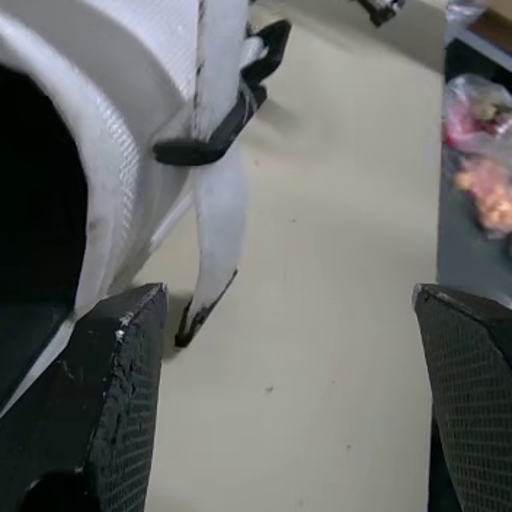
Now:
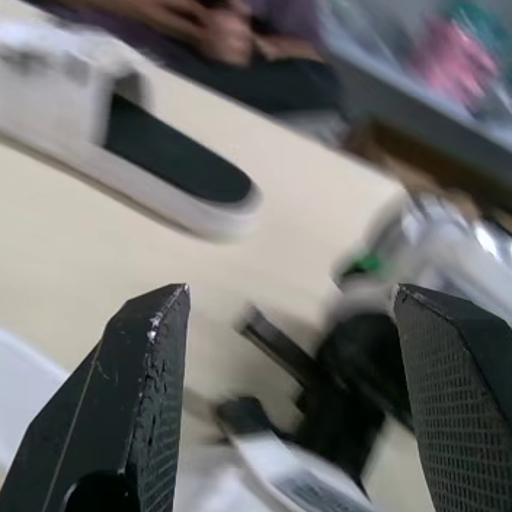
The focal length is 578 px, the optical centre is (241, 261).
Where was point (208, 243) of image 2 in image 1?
out of view
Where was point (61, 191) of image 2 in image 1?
out of view
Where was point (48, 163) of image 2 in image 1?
out of view
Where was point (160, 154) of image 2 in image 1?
out of view
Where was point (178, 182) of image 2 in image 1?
out of view
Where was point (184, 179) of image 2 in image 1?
out of view
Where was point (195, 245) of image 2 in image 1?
out of view
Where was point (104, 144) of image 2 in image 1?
out of view
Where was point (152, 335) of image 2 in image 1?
on the gripper
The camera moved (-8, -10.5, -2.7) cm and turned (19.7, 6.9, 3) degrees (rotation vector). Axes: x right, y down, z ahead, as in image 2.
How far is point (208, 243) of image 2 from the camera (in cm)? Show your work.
Same point in image 1: out of view, so can't triangulate
Depth by eye ≈ 39.7 cm
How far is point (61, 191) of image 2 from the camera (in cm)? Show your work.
Same point in image 1: out of view, so can't triangulate
Depth by eye ≈ 36.9 cm
